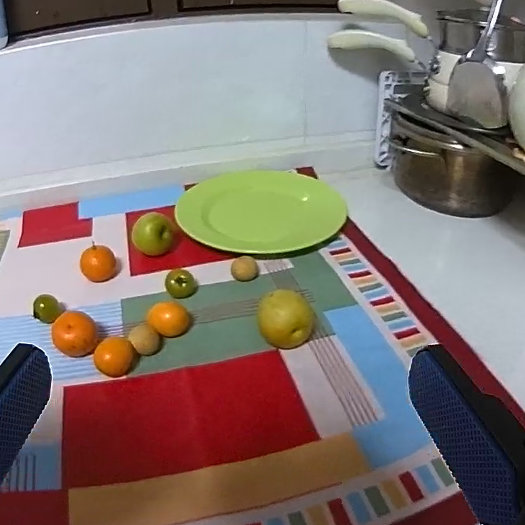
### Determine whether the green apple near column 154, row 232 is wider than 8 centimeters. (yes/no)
No

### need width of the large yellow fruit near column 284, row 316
4.6 centimeters

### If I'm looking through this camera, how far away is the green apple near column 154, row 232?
48.4 centimeters

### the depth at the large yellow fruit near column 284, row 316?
34.8 centimeters

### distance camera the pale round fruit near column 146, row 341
35.7 centimeters

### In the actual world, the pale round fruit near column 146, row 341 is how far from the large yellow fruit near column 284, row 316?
11.9 centimeters

